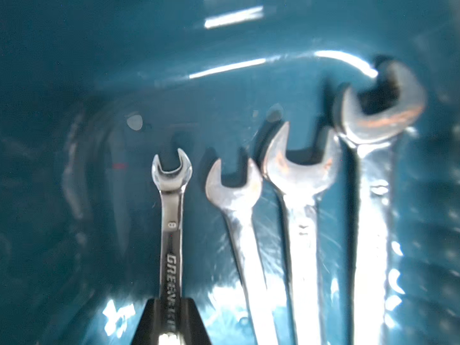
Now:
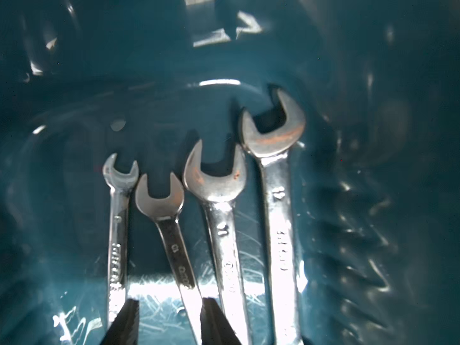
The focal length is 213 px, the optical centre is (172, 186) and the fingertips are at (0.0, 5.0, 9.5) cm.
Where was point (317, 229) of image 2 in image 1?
[421, 232]
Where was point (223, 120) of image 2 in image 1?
[312, 99]
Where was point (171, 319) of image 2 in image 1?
[230, 326]
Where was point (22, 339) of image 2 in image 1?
[75, 338]
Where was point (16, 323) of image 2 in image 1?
[70, 320]
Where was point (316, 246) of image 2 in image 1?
[418, 253]
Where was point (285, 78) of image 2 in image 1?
[399, 49]
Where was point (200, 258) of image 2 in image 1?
[268, 260]
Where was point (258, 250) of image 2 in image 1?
[338, 254]
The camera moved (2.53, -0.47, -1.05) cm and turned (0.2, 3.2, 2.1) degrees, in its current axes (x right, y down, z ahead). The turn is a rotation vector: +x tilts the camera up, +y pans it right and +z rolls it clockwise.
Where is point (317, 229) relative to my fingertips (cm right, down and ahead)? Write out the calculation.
In image 1: (421, 232)
Lens distortion: small
Without the rotation = (421, 232) rotated by (-0.2, -3.2, -2.1) degrees = (396, 222)
Disparity in x = 396 − 317 = 79 px
Pixels from centre = 396 − 172 = 224 px
Depth = (focal length × move right − pixels from centre × move ahead) ÷ disparity = (213 × 2.53 − 224 × (-1.05)) ÷ 79 = (538.89 − (-235.2)) ÷ 79 = 774.09 ÷ 79 = 9.8 cm
Right of the camera ≈ 6.7 cm
Down from the camera ≈ 1.8 cm
From the fingertips = (right, down, depth) − fingertips = (6.7, 1.8, 9.8) − (0.0, 5.0, 9.5) = (6.7, -3.2, 0.3) cm
Is that point where the fingertips would close? no
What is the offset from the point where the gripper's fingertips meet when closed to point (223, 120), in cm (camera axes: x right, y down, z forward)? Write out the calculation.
In image 1: (312, 99)
Lens distortion: small
Without the rotation = (312, 99) rotated by (-0.2, -3.2, -2.1) degrees = (292, 98)
Disparity in x = 292 − 223 = 69 px
Pixels from centre = 292 − 172 = 120 px
Depth = (focal length × move right − pixels from centre × move ahead) ÷ disparity = (213 × 2.53 − 120 × (-1.05)) ÷ 69 = (538.89 − (-126)) ÷ 69 = 664.89 ÷ 69 = 9.6 cm
Right of the camera ≈ 2.3 cm
Down from the camera ≈ -2.8 cm
From the fingertips = (right, down, depth) − fingertips = (2.3, -2.8, 9.6) − (0.0, 5.0, 9.5) = (2.3, -7.8, 0.1) cm
Is that point where the fingertips would close? no
